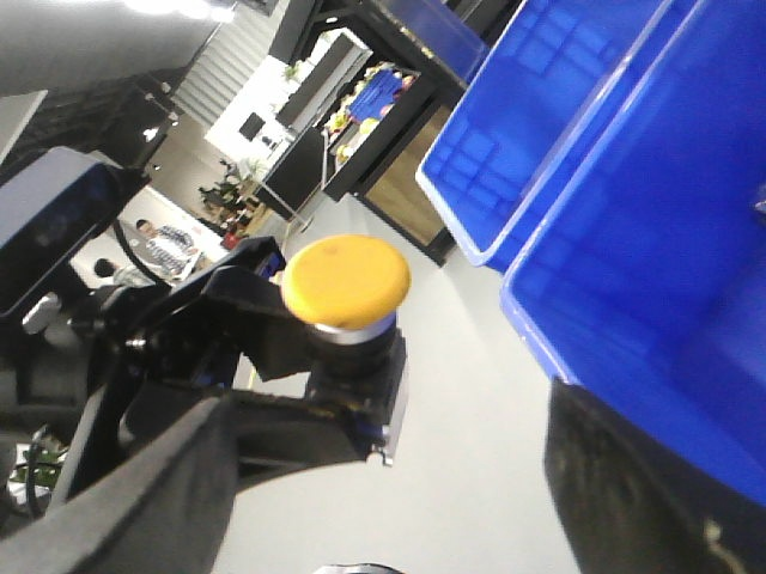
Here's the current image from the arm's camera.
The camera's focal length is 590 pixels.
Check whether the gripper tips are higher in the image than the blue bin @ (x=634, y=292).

No.

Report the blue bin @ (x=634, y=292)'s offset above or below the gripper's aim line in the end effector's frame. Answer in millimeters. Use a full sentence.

In the end effector's frame, the vertical correction needed to align with the blue bin @ (x=634, y=292) is 106 mm down.

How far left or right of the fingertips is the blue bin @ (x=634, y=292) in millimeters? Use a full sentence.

Centering the tool tip on the blue bin @ (x=634, y=292) calls for a sideways translation of 195 mm right.

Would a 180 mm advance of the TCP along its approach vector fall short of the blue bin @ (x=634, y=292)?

Yes.

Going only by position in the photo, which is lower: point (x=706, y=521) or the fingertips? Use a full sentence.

In the photo, point (x=706, y=521) appears lower than the fingertips.

